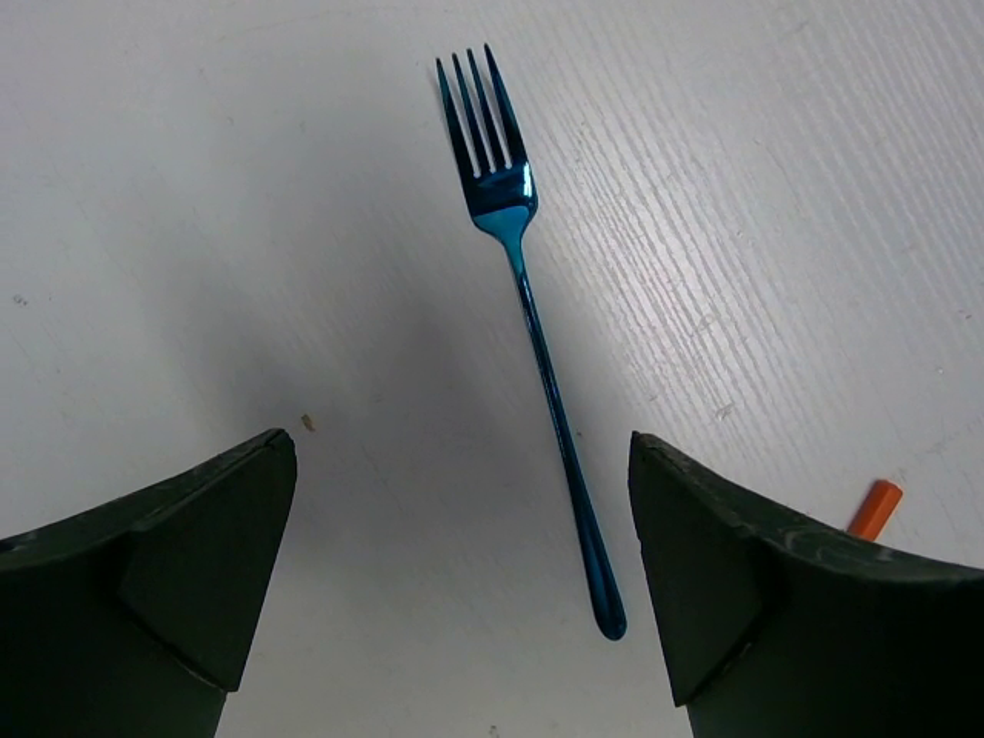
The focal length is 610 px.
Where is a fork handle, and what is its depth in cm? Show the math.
Position in the image: (606, 600)
Endpoints: (518, 293), (617, 638)
Apparent size = sqrt((617 - 518)^2 + (638 - 293)^2) = 359 px
Physical size ≈ 14.0 cm
Depth = focal length * physical size / apparent size = 610 * 14.0 / 359 = 23.8 cm
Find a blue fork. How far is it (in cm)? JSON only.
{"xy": [500, 192], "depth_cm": 20.6}
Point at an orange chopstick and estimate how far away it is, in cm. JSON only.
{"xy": [883, 498], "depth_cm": 21.2}
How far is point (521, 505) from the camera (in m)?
0.23
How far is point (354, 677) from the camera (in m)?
0.25
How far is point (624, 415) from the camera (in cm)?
21.8
